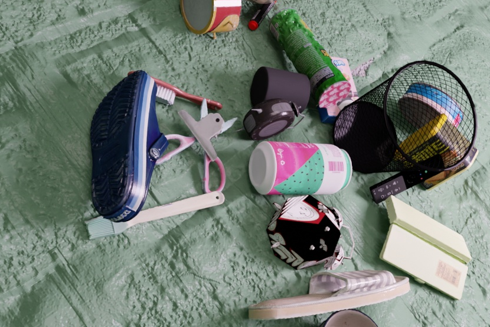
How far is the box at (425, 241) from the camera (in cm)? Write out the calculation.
Endpoints: (386, 210), (471, 259)
Real span ≈ 17.8 cm
Span in pixels = √((471 - 386)² + (259 - 210)²) = 98 px
Focal length ≈ 540 px
Distance = focal length × real span / span in pixels = 540 × 17.8 / 98 = 98.1 cm
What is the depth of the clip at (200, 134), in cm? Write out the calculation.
Endpoints: (180, 110), (216, 159)
Real span ≈ 10.1 cm
Span in pixels = √((216 - 180)² + (159 - 110)²) = 61 px
Distance = focal length × real span / span in pixels = 540 × 10.1 / 61 = 89.4 cm
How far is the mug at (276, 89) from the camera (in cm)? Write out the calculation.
Endpoints: (250, 85), (311, 91)
Real span ≈ 11.4 cm
Span in pixels = √((311 - 250)² + (91 - 85)²) = 61 px
Distance = focal length × real span / span in pixels = 540 × 11.4 / 61 = 100.9 cm
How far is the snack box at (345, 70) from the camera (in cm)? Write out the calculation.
Endpoints: (345, 58), (329, 123)
Real span ≈ 13.9 cm
Span in pixels = √((345 - 329)² + (123 - 58)²) = 67 px
Distance = focal length × real span / span in pixels = 540 × 13.9 / 67 = 112.0 cm
